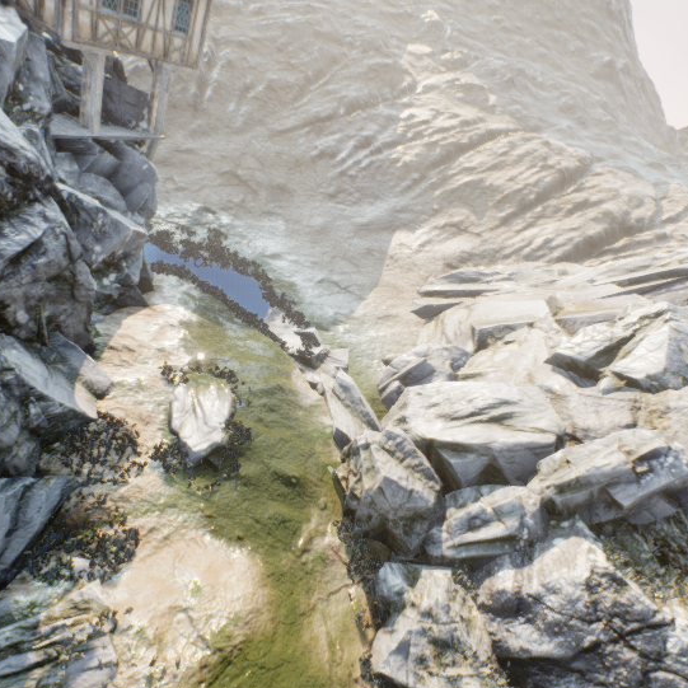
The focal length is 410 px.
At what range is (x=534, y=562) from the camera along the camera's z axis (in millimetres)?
12053

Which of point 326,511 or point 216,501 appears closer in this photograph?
point 216,501

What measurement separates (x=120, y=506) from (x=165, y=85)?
16685 millimetres

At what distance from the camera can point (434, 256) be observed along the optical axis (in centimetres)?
3183

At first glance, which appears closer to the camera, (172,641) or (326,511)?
(172,641)

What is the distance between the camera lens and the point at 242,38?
134ft

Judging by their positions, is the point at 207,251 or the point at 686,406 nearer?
the point at 686,406

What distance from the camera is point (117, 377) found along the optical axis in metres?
13.0

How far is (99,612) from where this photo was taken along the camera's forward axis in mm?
8213

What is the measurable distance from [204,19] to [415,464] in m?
19.7

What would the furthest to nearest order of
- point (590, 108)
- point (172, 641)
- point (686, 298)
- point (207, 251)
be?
point (590, 108) → point (207, 251) → point (686, 298) → point (172, 641)

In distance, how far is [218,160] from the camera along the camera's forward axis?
1266 inches

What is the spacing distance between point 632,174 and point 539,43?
42589 mm

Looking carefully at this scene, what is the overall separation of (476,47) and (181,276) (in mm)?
63417

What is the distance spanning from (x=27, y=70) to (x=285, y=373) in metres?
13.8

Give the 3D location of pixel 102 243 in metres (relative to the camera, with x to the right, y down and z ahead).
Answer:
(-8.41, -3.50, 13.77)

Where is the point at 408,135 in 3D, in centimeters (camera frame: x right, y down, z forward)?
(642, -2098, 4069)

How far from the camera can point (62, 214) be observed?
11160 millimetres

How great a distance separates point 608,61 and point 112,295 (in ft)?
313

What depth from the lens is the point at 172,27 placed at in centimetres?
1542

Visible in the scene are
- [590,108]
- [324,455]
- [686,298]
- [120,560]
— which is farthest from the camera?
[590,108]

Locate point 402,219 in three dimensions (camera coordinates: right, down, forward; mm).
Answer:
(4868, -10567, 34382)

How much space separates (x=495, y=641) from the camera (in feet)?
36.2
